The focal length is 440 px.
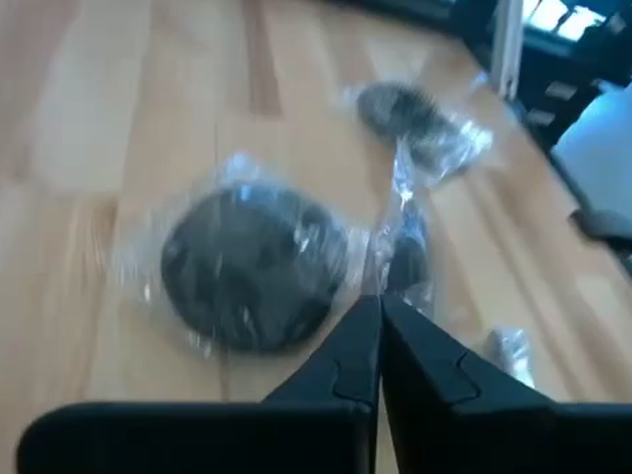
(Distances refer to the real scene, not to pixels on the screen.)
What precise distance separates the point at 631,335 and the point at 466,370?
0.250m

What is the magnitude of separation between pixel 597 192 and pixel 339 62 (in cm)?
223.3

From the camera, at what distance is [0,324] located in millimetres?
155

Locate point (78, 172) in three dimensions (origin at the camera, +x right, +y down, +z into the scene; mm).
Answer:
(-109, -30, 207)

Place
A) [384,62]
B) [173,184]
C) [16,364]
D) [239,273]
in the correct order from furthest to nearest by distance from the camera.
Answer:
[384,62]
[173,184]
[239,273]
[16,364]

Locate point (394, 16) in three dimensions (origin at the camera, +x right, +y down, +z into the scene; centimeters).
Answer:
(8.4, -23.5, 45.7)

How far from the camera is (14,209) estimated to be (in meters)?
0.185

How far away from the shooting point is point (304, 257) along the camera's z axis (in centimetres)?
19.7

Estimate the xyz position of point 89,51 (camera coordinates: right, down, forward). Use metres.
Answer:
(-0.136, -0.111, 0.268)

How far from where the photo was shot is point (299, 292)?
187 millimetres

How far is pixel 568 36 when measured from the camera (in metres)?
0.548

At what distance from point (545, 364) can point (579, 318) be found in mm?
51

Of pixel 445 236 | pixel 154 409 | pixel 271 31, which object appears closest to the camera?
pixel 154 409

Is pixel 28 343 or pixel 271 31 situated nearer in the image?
pixel 28 343

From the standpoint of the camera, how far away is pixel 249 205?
207mm

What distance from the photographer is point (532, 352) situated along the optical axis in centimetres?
21.6

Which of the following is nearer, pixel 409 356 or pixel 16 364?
pixel 409 356

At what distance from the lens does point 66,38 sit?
26.9 centimetres

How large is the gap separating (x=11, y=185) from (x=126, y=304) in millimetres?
77

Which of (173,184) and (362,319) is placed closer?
(362,319)

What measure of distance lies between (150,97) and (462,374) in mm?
248

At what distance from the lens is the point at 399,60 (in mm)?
397

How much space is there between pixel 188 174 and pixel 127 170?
2.8 centimetres
